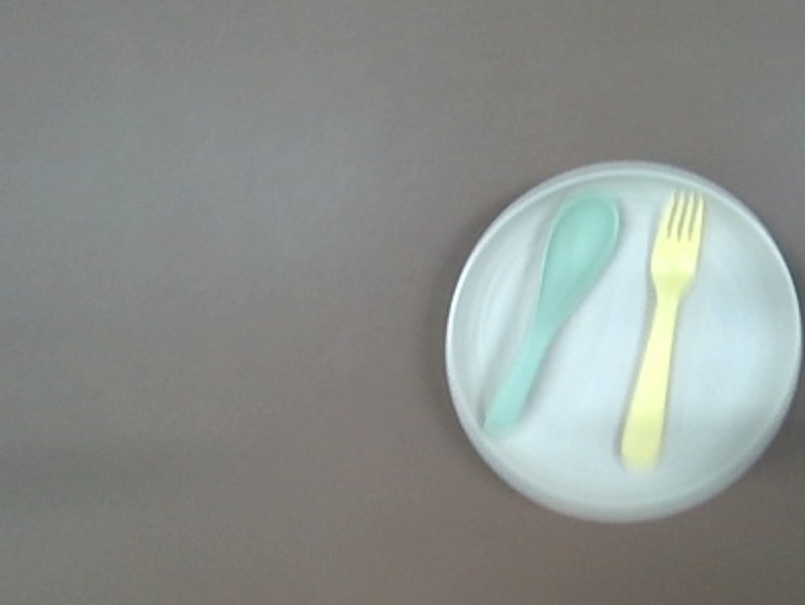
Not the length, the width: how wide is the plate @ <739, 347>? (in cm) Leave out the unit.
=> 20.5
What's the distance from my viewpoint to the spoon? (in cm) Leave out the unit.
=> 44.4
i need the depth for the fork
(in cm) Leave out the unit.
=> 44.6
